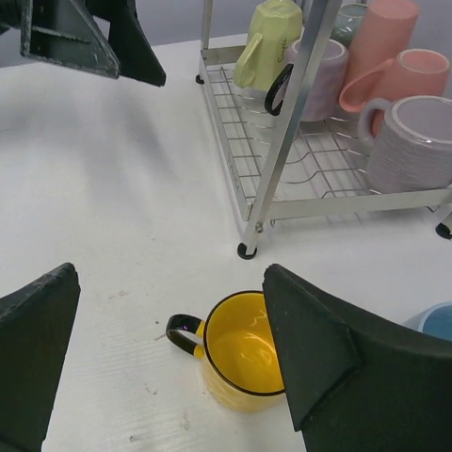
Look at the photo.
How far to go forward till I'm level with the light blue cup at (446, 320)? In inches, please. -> Around 2.5 inches
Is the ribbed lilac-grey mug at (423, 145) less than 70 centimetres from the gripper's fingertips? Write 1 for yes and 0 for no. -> 1
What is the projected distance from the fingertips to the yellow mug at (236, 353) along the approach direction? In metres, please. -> Around 0.058 metres
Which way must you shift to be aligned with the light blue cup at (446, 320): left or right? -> Right
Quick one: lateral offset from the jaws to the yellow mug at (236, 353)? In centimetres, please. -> 6.5 centimetres right
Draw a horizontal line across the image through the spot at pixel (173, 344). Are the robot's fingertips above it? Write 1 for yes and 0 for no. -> 1
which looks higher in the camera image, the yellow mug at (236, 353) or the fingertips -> The fingertips
